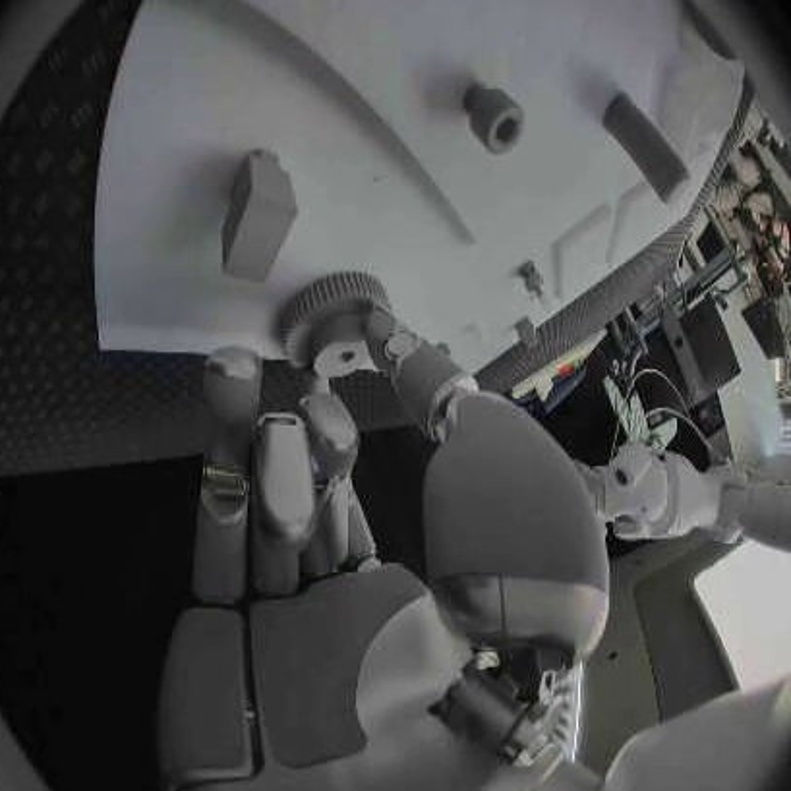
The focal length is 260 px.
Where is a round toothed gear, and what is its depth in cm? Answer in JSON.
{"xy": [331, 302], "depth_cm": 10.8}
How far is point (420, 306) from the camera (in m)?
0.16
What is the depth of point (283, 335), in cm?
12.1
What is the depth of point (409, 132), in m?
0.06
